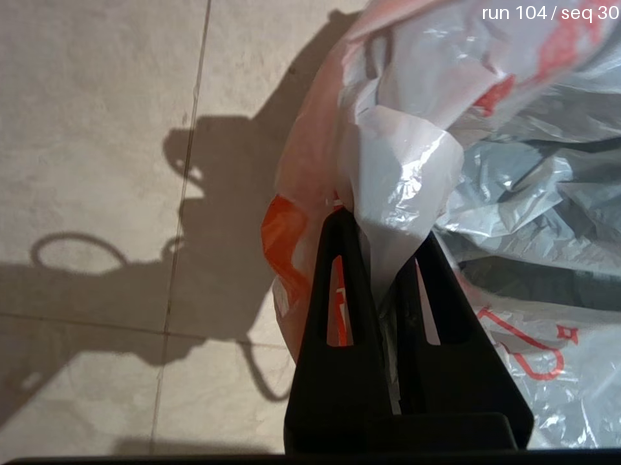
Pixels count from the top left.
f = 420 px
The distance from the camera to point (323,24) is forty centimetres.
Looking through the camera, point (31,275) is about forty-two centimetres away.
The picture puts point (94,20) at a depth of thirty-nine centimetres.
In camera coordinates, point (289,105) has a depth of forty-one centimetres.
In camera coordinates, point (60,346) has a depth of forty-three centimetres.
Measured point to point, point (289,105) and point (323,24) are eight centimetres apart.
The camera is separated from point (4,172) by forty-one centimetres.
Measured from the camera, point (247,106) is forty-one centimetres away.
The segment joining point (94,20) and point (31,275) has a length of twenty-five centimetres.
